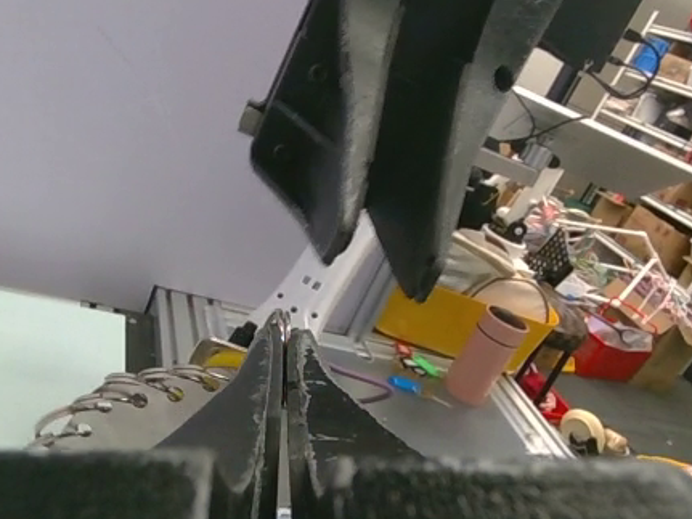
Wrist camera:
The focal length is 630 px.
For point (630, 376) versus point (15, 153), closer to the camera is point (15, 153).
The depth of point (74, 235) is 75 centimeters.
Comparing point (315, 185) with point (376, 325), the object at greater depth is point (376, 325).
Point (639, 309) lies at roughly 399 centimeters from the camera.
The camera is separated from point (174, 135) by 74 centimeters.
